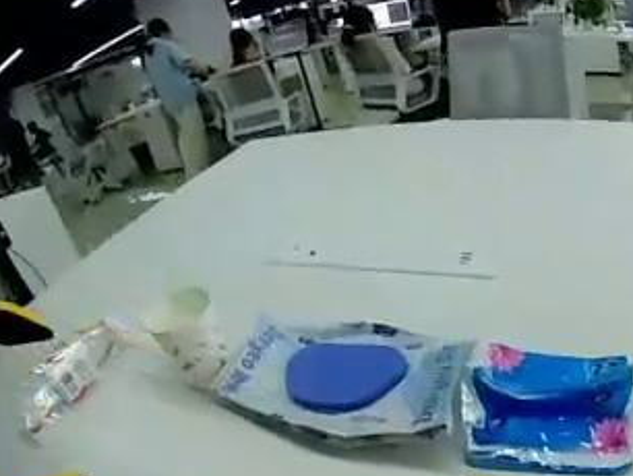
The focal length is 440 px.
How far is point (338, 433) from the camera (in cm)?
29.6
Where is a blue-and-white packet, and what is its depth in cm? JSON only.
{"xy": [416, 408], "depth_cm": 28.4}
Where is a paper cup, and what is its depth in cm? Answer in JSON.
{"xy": [199, 342], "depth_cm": 37.7}
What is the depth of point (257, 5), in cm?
312.6
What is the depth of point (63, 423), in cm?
42.6
